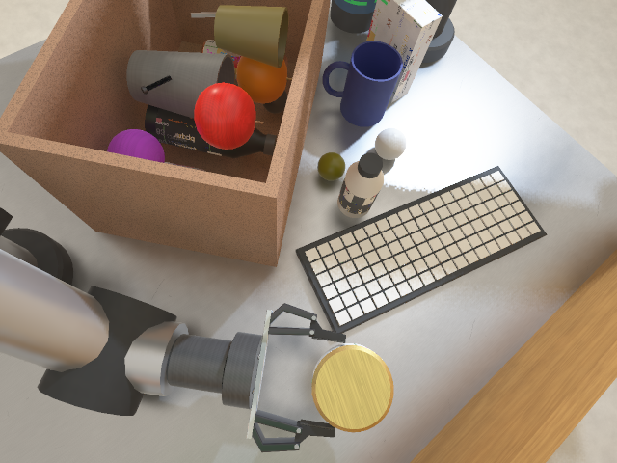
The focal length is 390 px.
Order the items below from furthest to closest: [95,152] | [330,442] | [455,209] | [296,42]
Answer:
[296,42] → [455,209] → [330,442] → [95,152]

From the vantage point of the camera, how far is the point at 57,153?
341 mm

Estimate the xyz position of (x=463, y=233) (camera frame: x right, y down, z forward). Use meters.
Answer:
(0.229, 0.004, 0.571)

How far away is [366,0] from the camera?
660mm

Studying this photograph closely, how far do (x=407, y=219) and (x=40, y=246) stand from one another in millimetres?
497

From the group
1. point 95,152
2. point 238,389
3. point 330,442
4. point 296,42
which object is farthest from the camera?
point 296,42

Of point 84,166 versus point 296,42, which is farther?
point 296,42

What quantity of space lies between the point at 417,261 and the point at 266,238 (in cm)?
23.0

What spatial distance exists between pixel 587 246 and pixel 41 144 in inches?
28.32

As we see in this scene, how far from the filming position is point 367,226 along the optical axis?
0.561 m

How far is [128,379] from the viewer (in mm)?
388

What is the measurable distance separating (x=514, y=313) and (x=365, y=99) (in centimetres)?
37.8

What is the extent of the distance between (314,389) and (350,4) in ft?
2.037

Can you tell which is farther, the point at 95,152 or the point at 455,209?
the point at 455,209

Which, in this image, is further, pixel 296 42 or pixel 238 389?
pixel 296 42

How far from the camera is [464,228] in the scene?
0.572 m

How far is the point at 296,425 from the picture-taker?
39.8cm

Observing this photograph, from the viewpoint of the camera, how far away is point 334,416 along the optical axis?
39.1 centimetres

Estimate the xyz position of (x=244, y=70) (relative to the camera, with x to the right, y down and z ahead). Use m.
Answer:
(-0.088, -0.221, 0.533)

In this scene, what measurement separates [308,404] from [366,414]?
0.115 metres

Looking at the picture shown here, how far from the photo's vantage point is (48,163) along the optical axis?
0.362m

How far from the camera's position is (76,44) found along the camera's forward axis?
1.355ft

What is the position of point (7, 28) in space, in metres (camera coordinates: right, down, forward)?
(-1.350, -0.909, 1.733)
